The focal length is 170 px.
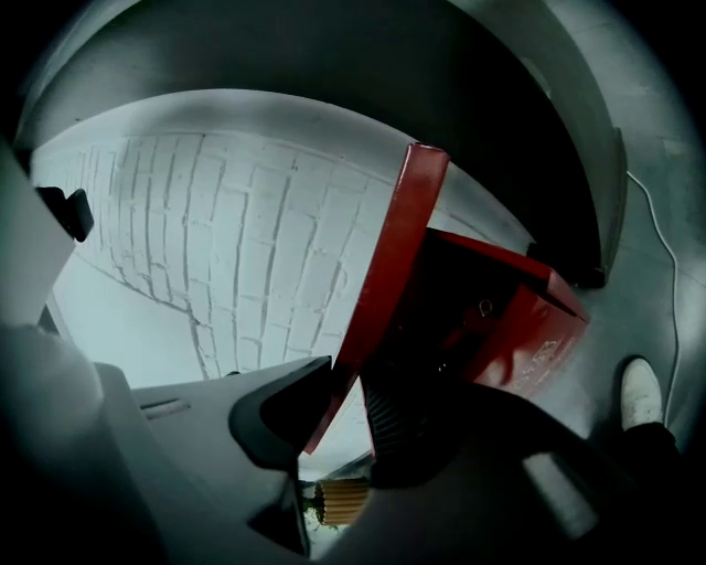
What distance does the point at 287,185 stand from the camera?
190mm

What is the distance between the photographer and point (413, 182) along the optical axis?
2.76 inches

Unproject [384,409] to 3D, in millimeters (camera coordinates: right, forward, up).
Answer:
(16, 70, -69)

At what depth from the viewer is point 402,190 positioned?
7.2cm

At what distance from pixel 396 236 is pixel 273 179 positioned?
0.638ft

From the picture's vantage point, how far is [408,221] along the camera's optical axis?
74mm

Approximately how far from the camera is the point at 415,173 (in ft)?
0.226

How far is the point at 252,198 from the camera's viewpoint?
0.620 feet

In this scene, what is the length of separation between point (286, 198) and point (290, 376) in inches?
7.92

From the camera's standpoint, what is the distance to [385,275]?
0.082 metres

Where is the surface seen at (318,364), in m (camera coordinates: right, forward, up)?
(-0.020, 0.089, -0.053)

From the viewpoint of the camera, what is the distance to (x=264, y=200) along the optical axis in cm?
19.2

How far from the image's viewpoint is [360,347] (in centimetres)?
9.3

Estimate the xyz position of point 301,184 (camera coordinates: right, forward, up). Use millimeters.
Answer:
(-65, 192, 114)
